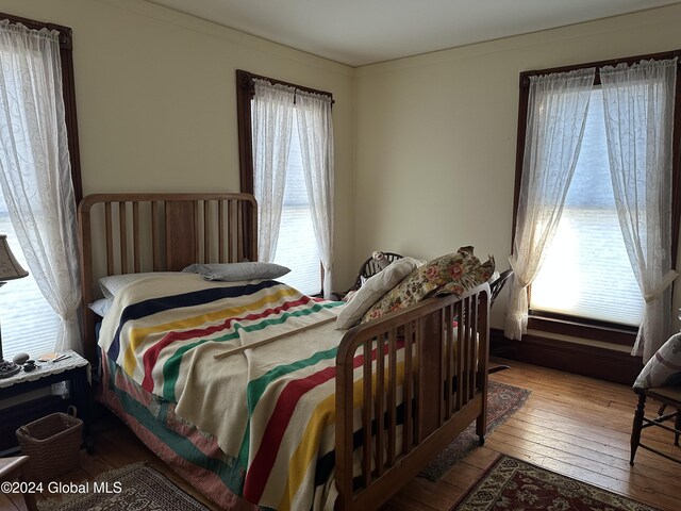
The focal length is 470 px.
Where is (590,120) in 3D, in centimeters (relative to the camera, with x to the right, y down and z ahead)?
(180, -97, 342)

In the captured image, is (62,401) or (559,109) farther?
(559,109)

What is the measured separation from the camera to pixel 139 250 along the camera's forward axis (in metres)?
3.06

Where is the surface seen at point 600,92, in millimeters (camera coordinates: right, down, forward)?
(1843, -1157, 3363)

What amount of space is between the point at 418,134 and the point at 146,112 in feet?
7.65

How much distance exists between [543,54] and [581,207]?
1.19 meters

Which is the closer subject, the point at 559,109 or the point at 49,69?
the point at 49,69

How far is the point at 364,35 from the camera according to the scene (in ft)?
12.2

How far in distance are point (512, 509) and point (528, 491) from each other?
17cm

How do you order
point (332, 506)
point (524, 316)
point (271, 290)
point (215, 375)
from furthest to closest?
point (524, 316), point (271, 290), point (215, 375), point (332, 506)

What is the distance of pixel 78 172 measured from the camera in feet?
8.92

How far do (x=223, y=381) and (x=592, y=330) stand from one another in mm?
2862

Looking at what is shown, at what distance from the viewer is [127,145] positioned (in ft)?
9.73

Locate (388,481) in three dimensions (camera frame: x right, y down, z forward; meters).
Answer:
(0.19, 0.89, 1.87)

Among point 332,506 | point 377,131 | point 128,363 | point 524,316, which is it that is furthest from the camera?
point 377,131

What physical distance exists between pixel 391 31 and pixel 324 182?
4.43 feet

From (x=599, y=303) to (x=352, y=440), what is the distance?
2687mm

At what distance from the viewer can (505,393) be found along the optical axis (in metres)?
3.31

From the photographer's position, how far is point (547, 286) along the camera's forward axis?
3771mm

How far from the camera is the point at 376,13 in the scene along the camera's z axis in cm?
323

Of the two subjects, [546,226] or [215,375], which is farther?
[546,226]

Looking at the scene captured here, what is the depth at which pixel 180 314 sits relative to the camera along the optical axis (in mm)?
2637

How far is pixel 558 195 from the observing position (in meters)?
3.54
